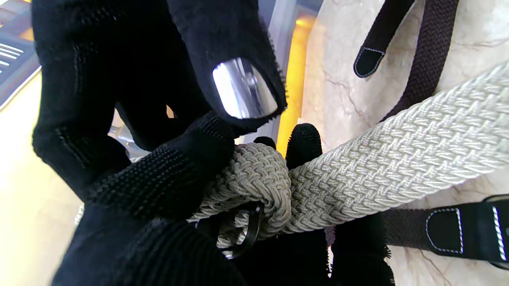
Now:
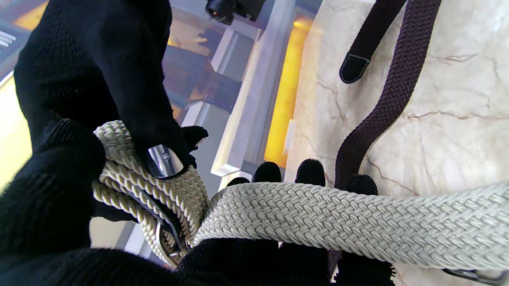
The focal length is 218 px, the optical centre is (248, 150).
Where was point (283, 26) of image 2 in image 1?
[285, 25]
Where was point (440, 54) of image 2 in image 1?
[466, 41]
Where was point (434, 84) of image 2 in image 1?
[463, 72]
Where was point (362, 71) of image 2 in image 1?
[377, 64]
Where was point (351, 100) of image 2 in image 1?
[367, 94]
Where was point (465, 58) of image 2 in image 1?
[497, 43]
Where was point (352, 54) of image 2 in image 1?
[366, 47]
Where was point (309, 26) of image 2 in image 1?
[311, 24]
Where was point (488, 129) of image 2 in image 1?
out of view
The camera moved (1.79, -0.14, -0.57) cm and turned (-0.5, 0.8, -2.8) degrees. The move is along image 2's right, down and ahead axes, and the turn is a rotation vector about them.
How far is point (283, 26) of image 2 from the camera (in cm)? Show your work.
Same point in image 1: (285, 25)
Lens distortion: small
With the camera's turn undone = (285, 25) rotated by (0.5, -0.8, 2.8) degrees = (288, 25)
Parallax in x = 288 - 283 = 5 px, too small to triangulate
Depth by eye ≈ 78.6 cm
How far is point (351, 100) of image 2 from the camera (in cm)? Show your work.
Same point in image 1: (367, 94)
Lens distortion: small
With the camera's turn undone = (367, 94) rotated by (0.5, -0.8, 2.8) degrees = (366, 98)
Parallax in x = 366 - 351 = 15 px
Pixels from centre = 366 - 248 = 118 px
Depth = (focal length · move right - pixels from centre · move ahead) / parallax = (218 · 1.79 - 118 · (-0.57)) / 15 = (390.22 - (-67.26)) / 15 = 457.48 / 15 = 30.5 cm
